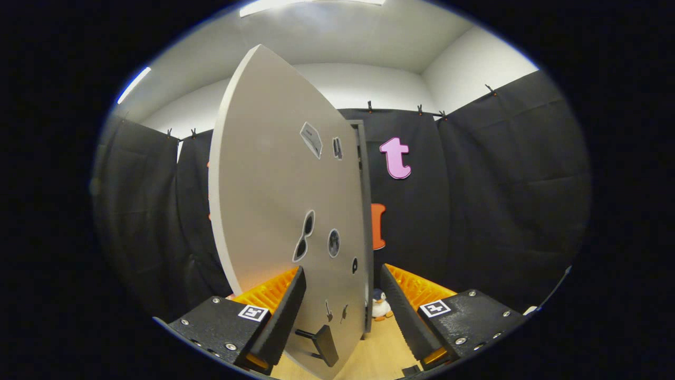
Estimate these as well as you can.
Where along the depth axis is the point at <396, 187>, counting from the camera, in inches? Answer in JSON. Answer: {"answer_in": 40.3}
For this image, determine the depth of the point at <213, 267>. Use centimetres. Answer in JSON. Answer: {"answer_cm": 82.5}
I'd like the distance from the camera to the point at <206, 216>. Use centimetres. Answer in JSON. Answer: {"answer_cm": 86.7}
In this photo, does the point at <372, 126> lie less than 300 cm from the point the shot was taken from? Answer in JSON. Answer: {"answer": true}
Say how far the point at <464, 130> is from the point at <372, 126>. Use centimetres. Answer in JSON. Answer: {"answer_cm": 63.5}
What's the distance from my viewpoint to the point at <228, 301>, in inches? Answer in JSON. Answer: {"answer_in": 2.5}
